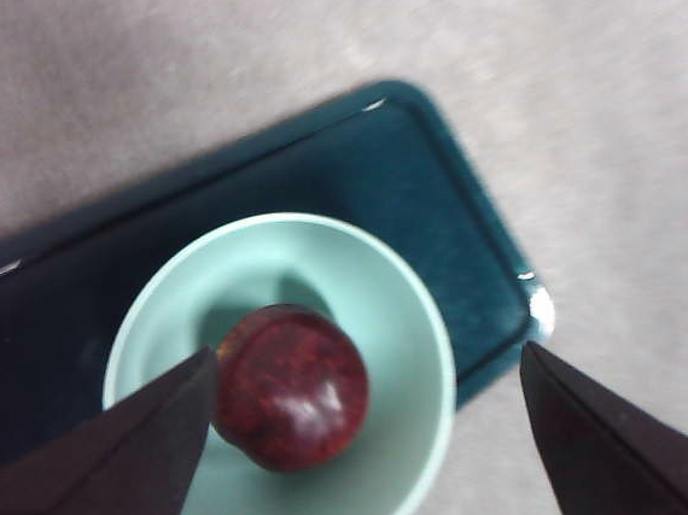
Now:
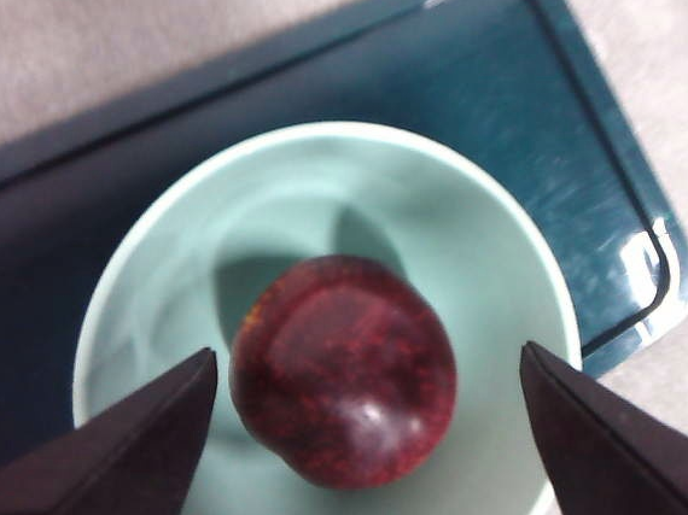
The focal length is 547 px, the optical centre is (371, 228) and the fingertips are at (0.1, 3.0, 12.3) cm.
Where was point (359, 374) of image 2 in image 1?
[300, 381]
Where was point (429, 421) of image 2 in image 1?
[350, 413]
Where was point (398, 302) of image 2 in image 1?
[326, 333]
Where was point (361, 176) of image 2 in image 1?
[298, 247]
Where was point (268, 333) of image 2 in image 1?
[236, 357]
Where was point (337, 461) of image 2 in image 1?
[286, 444]
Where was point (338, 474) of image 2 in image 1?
[287, 455]
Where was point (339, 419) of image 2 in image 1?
[287, 413]
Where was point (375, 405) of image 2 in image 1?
[312, 403]
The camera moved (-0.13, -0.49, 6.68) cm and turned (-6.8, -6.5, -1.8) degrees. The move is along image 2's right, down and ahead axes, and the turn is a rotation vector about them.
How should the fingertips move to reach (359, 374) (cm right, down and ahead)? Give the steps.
Match in image 1: (300, 381)
Lens distortion: small
With the camera's turn undone = (300, 381) rotated by (6.8, 6.5, 1.8) degrees = (360, 311)
Shift in y = 311 - 374 = -63 px
Pixels from centre = 311 - 228 = 83 px
Depth = (focal length * move down - pixels from centre * move ahead) / shift = (547 * (-0.49) - 83 * 6.68) / (-63) = (-268.03 - 554.44) / (-63) = -822.47 / (-63) = 13.1 cm
Right of the camera = (x - centre x) * depth / focal length = (359 - 371) * 13.1 / 547 = -0.3 cm
Down from the camera = (y - centre y) * depth / focal length = (374 - 228) * 13.1 / 547 = 3.5 cm
From the fingertips = (right, down, depth) - fingertips = (-0.3, 3.5, 13.1) - (0.1, 3.0, 12.3) = (-0.4, 0.5, 0.8) cm
Would the fingertips close on that exact spot? yes
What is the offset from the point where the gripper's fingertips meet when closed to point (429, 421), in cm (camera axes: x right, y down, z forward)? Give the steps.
Match in image 1: (350, 413)
Lens distortion: small
With the camera's turn undone = (350, 413) rotated by (6.8, 6.5, 1.8) degrees = (407, 344)
Shift in y = 344 - 421 = -77 px
Pixels from centre = 344 - 228 = 116 px
Depth = (focal length * move down - pixels from centre * move ahead) / shift = (547 * (-0.49) - 116 * 6.68) / (-77) = (-268.03 - 774.88) / (-77) = -1042.91 / (-77) = 13.5 cm
Right of the camera = (x - centre x) * depth / focal length = (429 - 371) * 13.5 / 547 = 1.4 cm
Down from the camera = (y - centre y) * depth / focal length = (421 - 228) * 13.5 / 547 = 4.8 cm
From the fingertips = (right, down, depth) - fingertips = (1.4, 4.8, 13.5) - (0.1, 3.0, 12.3) = (1.3, 1.8, 1.2) cm
Would the fingertips close on that exact spot? no
